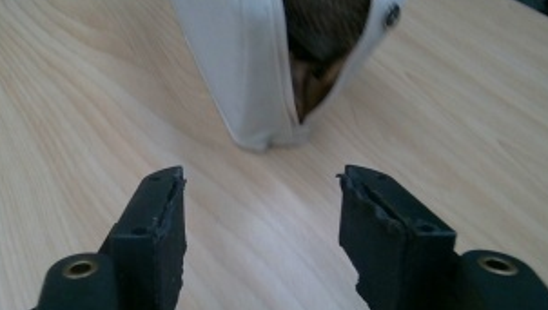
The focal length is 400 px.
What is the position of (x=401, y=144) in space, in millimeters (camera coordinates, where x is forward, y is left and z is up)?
(249, -76, 6)

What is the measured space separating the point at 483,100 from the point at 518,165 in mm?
58

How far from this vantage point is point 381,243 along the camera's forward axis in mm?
82

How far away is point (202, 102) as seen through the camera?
245 mm

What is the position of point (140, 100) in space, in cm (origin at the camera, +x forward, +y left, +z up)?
(23.8, 8.3, 3.4)

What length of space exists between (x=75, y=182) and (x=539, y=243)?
242 mm

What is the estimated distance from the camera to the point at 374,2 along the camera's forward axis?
0.587 feet

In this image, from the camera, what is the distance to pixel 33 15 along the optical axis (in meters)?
0.280

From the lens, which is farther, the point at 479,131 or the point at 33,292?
the point at 479,131

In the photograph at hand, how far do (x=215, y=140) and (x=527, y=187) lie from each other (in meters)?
0.181

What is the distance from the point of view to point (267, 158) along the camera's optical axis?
0.224 m

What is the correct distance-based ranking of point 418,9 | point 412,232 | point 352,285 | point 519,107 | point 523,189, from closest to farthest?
point 412,232 → point 352,285 → point 523,189 → point 519,107 → point 418,9

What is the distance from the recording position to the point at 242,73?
185mm

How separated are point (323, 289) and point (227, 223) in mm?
54

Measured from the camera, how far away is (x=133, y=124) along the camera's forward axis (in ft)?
0.736

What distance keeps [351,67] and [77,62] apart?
0.179 meters

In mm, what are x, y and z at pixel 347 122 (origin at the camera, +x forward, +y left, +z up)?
(255, -45, 20)

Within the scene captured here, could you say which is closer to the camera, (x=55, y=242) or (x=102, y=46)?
(x=55, y=242)

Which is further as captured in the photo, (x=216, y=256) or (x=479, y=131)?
(x=479, y=131)

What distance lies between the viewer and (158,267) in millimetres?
69

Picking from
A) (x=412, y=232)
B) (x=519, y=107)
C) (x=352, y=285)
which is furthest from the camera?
(x=519, y=107)

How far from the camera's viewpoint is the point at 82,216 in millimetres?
181

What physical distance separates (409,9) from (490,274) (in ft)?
1.101
